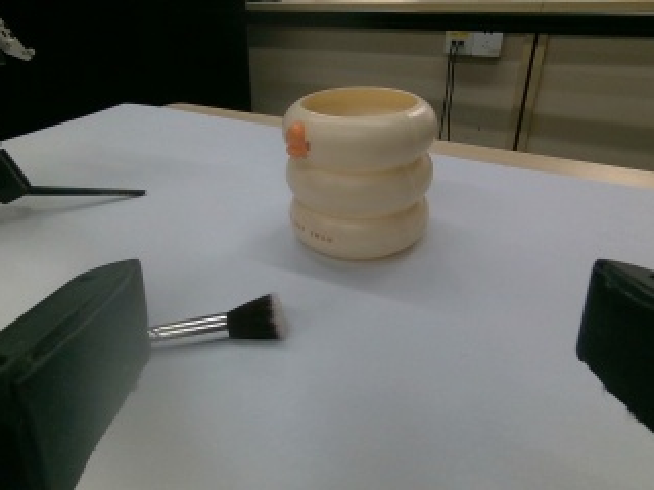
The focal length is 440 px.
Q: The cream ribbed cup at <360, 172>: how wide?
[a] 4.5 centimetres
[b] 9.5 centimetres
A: b
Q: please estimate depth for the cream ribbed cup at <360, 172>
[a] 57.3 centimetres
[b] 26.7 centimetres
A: b
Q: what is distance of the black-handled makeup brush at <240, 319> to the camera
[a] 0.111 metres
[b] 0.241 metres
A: b
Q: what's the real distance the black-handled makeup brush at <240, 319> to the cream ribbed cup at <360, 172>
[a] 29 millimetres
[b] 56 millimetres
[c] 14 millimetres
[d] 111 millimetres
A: d
